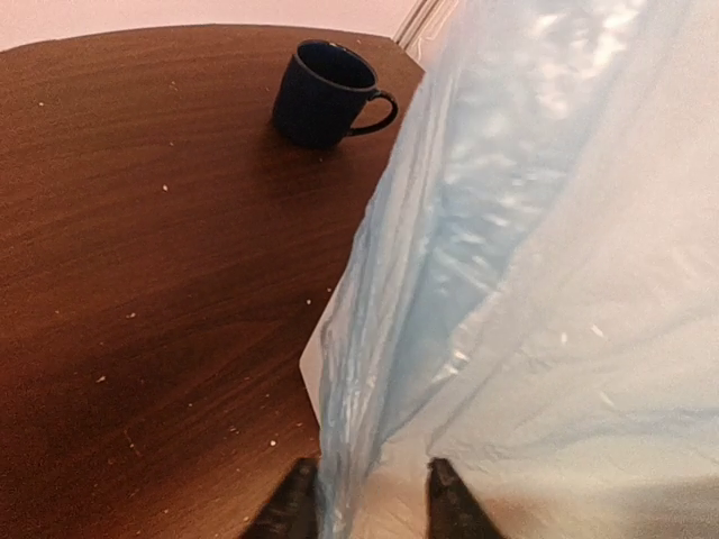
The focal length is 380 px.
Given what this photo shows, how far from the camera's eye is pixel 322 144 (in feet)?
1.204

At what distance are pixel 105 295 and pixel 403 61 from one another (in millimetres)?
613

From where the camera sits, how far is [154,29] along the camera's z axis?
36.1cm

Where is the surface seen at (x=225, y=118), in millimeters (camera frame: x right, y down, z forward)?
(-144, -163, 338)

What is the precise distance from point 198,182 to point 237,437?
0.205m

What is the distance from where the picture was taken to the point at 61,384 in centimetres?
17.3

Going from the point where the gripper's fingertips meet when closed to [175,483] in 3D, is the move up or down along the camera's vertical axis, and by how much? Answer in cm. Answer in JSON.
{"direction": "down", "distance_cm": 6.7}

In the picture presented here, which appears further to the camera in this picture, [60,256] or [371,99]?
[371,99]

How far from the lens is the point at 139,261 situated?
0.773 feet

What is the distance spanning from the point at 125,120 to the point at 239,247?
0.585 feet

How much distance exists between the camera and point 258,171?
12.80 inches

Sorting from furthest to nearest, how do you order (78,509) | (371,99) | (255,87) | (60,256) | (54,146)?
(255,87)
(371,99)
(54,146)
(60,256)
(78,509)

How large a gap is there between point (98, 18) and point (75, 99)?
15.6 centimetres

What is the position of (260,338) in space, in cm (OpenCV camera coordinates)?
(-7.5, 4.0, 25.3)

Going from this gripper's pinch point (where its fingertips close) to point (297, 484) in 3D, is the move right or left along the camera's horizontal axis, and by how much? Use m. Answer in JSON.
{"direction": "left", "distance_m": 0.017}

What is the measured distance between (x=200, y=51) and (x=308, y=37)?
192mm

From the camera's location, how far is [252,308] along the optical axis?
261mm

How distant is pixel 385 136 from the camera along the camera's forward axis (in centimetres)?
44.5

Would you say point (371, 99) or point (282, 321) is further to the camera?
point (371, 99)

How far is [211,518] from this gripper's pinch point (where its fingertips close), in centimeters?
15.6

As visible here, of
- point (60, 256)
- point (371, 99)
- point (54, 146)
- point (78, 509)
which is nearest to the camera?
point (78, 509)

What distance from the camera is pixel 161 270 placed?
24.1 centimetres

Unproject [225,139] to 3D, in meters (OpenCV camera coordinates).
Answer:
(-0.136, -0.134, 0.325)

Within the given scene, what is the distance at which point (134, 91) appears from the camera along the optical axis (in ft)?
0.989

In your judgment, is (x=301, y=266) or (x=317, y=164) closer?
(x=301, y=266)

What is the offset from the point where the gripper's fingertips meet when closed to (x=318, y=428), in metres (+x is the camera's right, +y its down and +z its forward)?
(-0.035, 0.046, 0.147)

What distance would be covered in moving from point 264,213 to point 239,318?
0.098 metres
